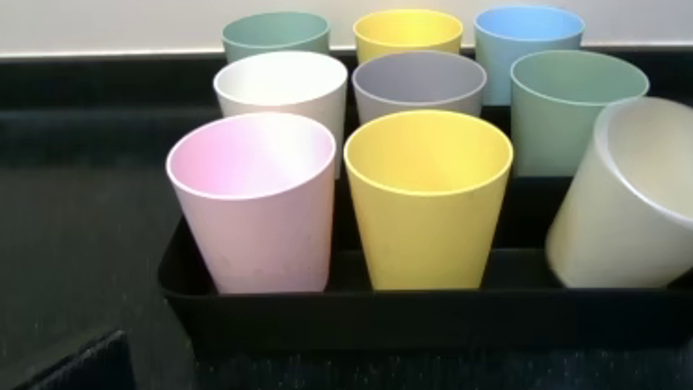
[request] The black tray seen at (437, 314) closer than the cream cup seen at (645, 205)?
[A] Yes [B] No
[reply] B
